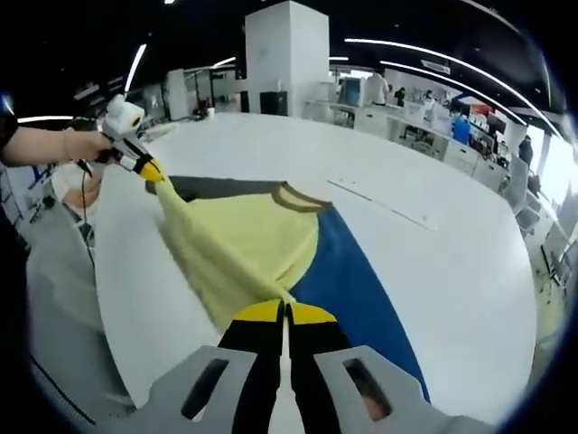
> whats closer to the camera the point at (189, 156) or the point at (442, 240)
Closer: the point at (442, 240)
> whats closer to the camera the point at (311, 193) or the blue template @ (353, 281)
Closer: the blue template @ (353, 281)
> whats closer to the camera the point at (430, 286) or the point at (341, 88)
Closer: the point at (430, 286)
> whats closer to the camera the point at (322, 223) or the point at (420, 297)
Closer: the point at (420, 297)
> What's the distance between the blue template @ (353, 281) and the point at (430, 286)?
That's roughly 135 mm.
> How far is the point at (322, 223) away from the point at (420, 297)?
Roughly 211 mm.
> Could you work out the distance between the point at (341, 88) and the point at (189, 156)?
roughly 2257 mm
